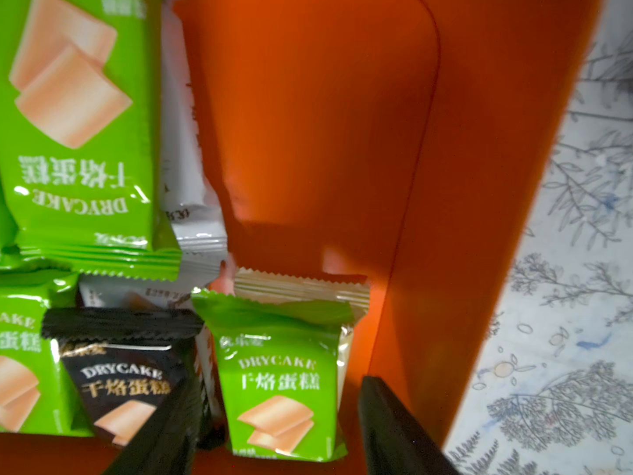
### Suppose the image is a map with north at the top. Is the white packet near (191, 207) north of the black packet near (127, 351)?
yes

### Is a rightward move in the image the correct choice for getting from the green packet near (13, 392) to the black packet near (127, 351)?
yes

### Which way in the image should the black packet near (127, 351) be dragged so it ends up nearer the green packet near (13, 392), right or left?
left

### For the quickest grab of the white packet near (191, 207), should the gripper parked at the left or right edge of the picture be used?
left

